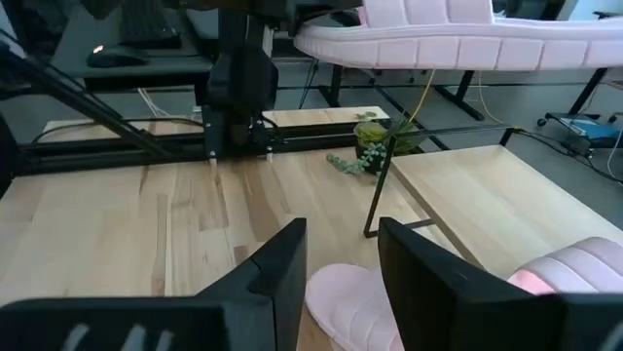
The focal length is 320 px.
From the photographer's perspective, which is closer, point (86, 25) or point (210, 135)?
point (210, 135)

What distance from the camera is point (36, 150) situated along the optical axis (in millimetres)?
537

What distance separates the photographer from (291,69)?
3379 millimetres

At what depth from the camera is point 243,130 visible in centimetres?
59.3

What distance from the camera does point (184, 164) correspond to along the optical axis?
588mm

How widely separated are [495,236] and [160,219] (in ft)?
1.468

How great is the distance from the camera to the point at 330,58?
0.221m

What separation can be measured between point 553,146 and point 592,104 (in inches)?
38.23

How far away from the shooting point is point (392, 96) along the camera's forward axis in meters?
3.125

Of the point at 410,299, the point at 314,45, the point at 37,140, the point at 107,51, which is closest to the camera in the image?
the point at 410,299

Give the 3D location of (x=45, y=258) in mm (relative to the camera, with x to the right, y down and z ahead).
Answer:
(-349, 107, 399)

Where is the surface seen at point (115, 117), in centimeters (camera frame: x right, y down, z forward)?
(-33.6, -9.6, 51.8)

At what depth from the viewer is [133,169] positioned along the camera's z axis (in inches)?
22.04

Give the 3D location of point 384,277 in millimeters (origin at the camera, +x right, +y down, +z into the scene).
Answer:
(21, 32, 97)

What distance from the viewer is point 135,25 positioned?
915mm

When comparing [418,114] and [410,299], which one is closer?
[410,299]

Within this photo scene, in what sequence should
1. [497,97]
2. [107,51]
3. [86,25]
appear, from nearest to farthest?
[107,51], [86,25], [497,97]

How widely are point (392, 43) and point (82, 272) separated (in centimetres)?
44.3

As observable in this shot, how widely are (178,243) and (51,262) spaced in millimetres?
150

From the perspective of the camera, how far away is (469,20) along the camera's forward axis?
21.0 cm

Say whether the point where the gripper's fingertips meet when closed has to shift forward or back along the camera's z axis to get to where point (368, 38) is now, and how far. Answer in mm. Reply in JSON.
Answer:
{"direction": "forward", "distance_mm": 97}

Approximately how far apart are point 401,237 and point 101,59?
0.894 m

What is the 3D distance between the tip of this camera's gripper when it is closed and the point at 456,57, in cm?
16.9

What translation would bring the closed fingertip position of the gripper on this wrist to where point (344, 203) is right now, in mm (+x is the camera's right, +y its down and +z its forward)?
(36, 31, 448)

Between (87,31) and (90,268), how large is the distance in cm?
80.6

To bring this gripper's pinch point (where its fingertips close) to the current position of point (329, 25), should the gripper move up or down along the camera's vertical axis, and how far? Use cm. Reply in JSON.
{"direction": "up", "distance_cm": 12.2}
